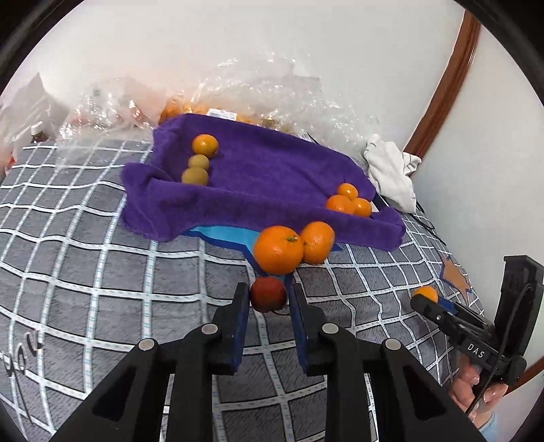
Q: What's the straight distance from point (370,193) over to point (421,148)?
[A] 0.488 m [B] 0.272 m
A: [A]
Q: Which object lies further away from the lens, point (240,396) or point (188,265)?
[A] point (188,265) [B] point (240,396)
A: [A]
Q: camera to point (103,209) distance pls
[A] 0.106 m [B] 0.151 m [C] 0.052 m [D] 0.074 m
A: [B]
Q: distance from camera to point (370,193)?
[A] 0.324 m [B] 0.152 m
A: [A]
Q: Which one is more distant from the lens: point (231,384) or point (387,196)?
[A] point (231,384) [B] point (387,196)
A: [B]
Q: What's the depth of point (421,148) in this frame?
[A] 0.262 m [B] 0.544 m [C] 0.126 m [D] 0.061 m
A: [B]
